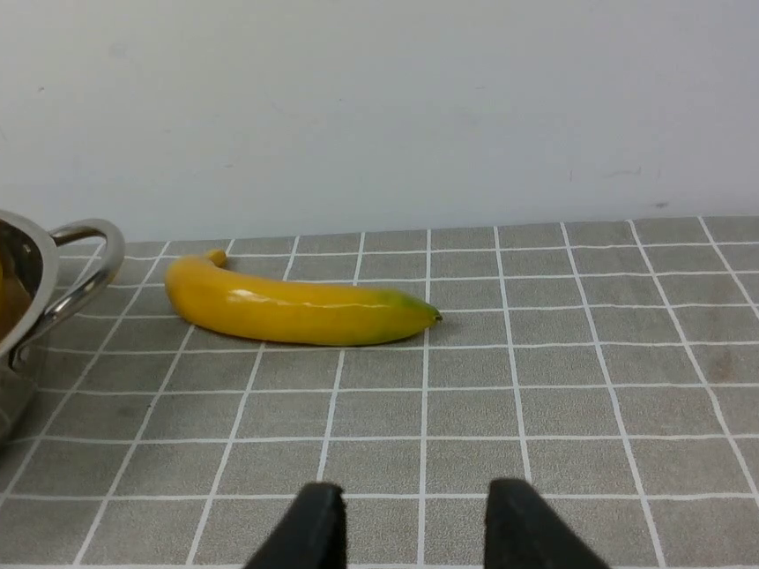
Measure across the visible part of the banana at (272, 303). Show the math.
Physical span ≈ 16.1 cm
Endpoints: (164, 278), (411, 335)
Span in the image = √((411 − 164)² + (335 − 278)²) = 253 px
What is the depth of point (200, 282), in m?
0.478
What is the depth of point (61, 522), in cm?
34.9
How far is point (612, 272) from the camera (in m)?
0.519
